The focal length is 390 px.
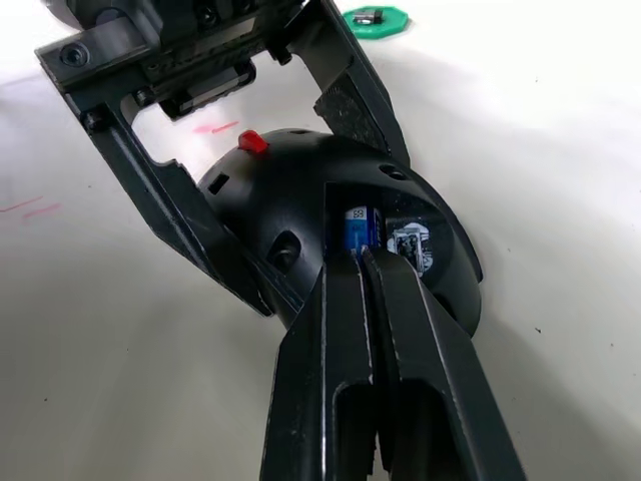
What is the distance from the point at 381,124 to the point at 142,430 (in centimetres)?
11.1

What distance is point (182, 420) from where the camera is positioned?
94mm

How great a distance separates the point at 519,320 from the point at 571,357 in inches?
0.57

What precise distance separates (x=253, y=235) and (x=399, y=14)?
0.650 feet

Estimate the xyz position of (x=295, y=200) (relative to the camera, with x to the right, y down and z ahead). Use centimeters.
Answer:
(-0.6, -0.9, 10.3)

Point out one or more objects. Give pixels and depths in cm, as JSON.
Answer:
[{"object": "battery", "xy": [357, 227], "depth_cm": 9.9}]

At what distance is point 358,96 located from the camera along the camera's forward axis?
12.5cm

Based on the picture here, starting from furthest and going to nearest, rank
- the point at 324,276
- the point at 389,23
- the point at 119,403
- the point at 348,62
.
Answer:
1. the point at 389,23
2. the point at 348,62
3. the point at 119,403
4. the point at 324,276

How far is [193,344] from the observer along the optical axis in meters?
0.11

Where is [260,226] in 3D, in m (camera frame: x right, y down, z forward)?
(-0.015, -0.002, 0.103)

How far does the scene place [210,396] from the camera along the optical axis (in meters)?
0.10

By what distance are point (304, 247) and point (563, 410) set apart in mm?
71

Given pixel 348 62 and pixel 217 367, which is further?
pixel 348 62

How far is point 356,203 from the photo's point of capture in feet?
0.34

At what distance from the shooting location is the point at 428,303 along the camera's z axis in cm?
6.8

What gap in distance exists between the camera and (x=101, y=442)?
0.09m

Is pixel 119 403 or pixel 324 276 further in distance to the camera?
pixel 119 403

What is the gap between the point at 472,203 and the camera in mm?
128
